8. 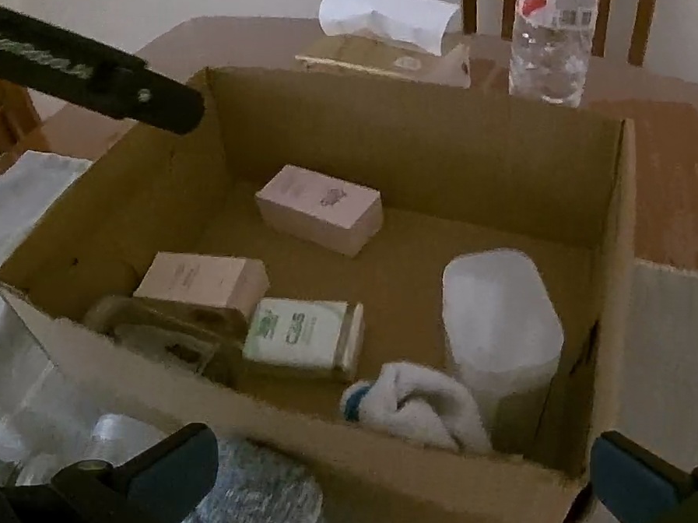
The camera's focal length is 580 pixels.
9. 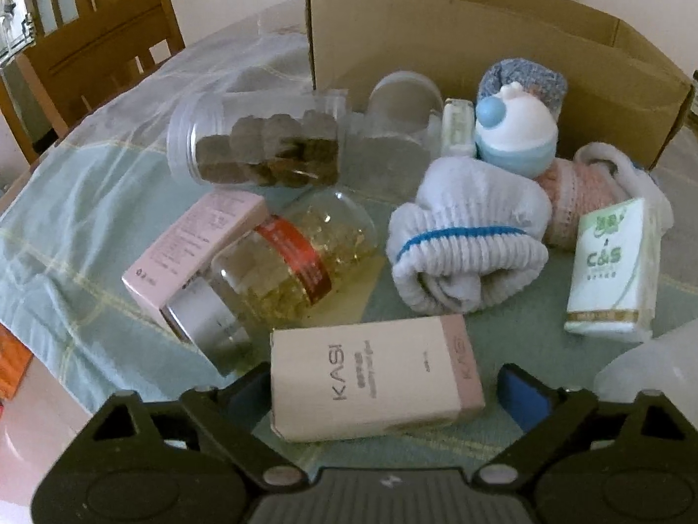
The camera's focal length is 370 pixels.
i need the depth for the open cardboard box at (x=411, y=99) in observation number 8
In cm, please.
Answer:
about 33.5 centimetres
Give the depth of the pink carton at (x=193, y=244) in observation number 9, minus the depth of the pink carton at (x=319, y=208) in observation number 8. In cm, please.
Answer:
-21.5 centimetres
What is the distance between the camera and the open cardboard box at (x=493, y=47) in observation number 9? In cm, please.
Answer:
about 20.2 centimetres
